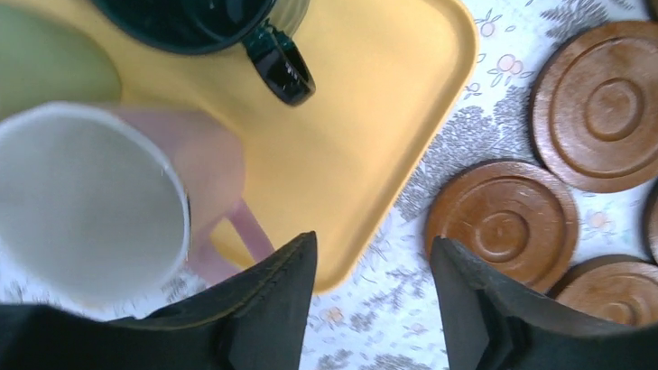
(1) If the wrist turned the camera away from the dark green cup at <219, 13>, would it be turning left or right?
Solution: right
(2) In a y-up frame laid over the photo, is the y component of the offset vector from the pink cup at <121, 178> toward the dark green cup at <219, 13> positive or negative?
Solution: positive
